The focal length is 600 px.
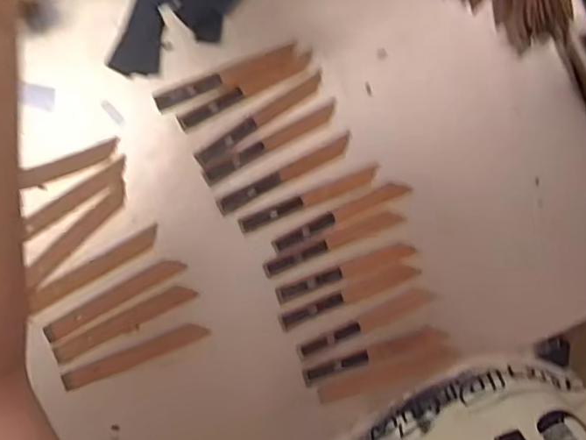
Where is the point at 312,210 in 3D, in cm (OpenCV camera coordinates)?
(1.6, -0.8, 50.5)

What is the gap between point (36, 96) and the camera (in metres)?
0.50

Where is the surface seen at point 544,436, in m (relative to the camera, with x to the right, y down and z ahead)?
(0.115, 0.099, 0.268)

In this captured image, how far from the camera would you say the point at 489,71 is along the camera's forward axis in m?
0.51

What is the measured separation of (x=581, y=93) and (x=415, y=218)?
0.608 ft

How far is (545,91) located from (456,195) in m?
0.12

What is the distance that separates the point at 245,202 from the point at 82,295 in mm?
156

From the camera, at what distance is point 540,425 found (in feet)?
0.90

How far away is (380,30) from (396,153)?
0.11 meters

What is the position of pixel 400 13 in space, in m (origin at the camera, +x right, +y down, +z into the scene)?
(0.092, -0.176, 0.506)

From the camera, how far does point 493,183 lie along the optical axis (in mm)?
516

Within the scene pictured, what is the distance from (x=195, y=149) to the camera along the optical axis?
0.50 meters

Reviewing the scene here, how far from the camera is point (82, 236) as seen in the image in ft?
1.65

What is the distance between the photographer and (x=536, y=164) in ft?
1.68

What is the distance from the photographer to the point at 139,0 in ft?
1.63

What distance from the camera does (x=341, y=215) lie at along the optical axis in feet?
1.65

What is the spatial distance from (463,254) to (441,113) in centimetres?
12.4

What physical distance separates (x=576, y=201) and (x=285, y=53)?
28.5cm
